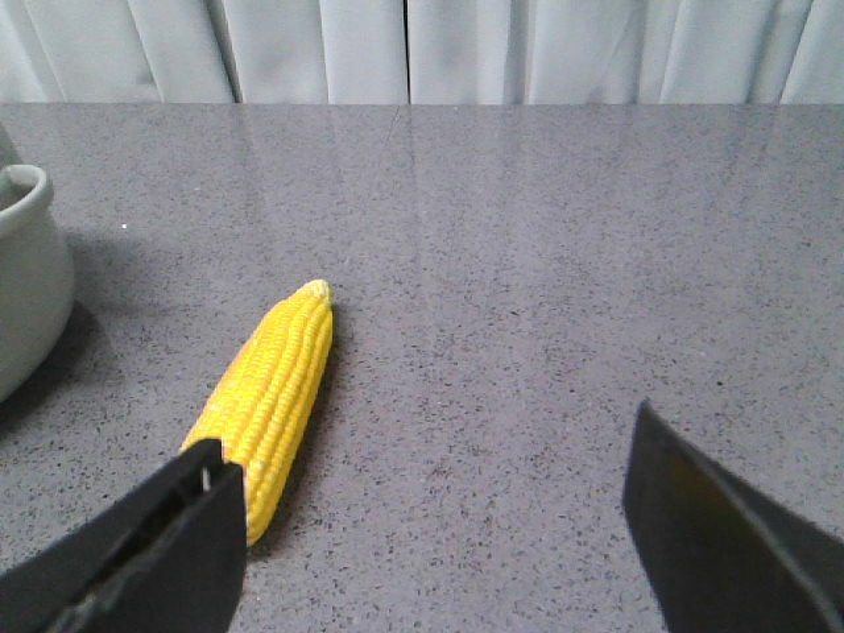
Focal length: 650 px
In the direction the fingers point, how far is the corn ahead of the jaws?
0.173 m.
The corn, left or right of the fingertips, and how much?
Left by 0.080 m.
